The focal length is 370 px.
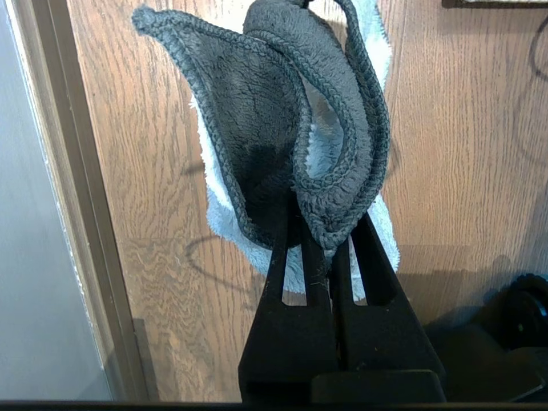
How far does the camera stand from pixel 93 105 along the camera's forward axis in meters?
0.47

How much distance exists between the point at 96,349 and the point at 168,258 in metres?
0.16

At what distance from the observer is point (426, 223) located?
50.3 centimetres

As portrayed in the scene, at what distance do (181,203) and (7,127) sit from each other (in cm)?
20.9

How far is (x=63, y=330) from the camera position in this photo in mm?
464

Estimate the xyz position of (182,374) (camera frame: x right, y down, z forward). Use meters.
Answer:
(-0.159, 0.295, 0.650)

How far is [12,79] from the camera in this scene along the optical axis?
368 millimetres

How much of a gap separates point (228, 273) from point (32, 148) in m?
0.29

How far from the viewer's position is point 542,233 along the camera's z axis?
19.53 inches

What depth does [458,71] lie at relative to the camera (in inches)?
16.65

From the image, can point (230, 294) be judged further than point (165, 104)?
Yes

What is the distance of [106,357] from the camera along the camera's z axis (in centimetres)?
55.2

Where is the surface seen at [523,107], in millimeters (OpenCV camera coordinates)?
(300, -118, 433)

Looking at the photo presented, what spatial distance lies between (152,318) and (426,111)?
50.6cm

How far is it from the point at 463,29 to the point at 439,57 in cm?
3.6

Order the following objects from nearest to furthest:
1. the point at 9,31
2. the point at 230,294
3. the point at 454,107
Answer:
the point at 9,31 < the point at 454,107 < the point at 230,294

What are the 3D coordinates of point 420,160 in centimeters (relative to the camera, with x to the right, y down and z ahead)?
(18.8, -5.8, 46.9)

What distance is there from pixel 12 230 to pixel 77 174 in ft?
0.32

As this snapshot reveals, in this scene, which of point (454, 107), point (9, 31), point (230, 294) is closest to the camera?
point (9, 31)

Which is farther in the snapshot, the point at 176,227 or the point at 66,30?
the point at 176,227

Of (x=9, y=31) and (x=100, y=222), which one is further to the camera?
(x=100, y=222)

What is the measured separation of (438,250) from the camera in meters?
0.52

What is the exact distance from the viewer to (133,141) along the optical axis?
0.48 m
